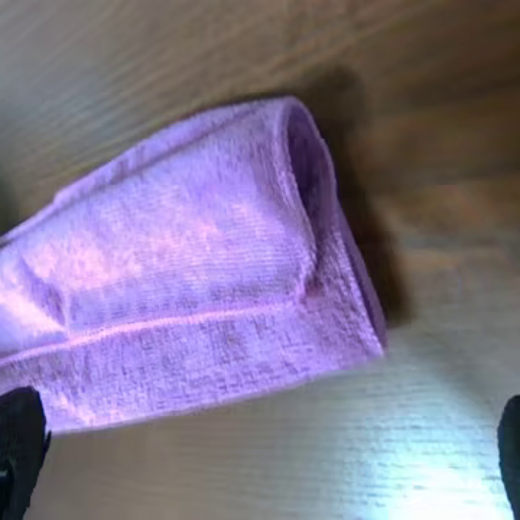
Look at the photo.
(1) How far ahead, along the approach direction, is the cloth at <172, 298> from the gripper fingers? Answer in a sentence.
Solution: Depth-wise, along the approach, the cloth at <172, 298> lies in front of the fingers by 0.090 meters.
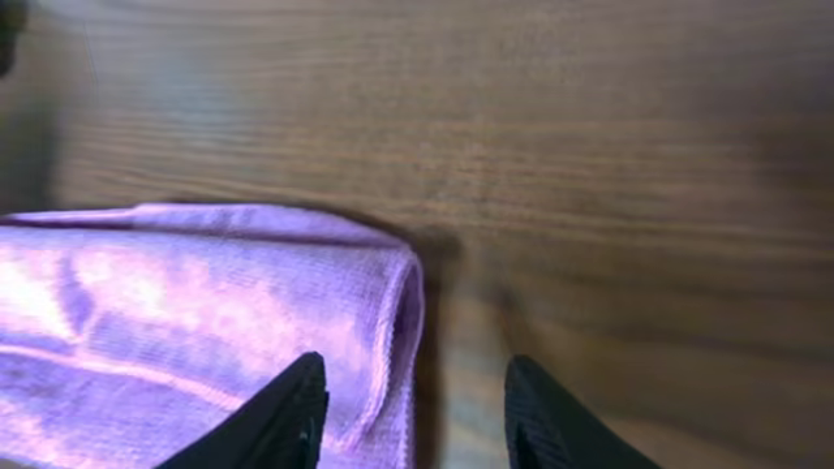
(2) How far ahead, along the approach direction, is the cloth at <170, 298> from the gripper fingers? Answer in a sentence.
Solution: Depth-wise, along the approach, the cloth at <170, 298> lies in front of the fingers by 0.075 meters.
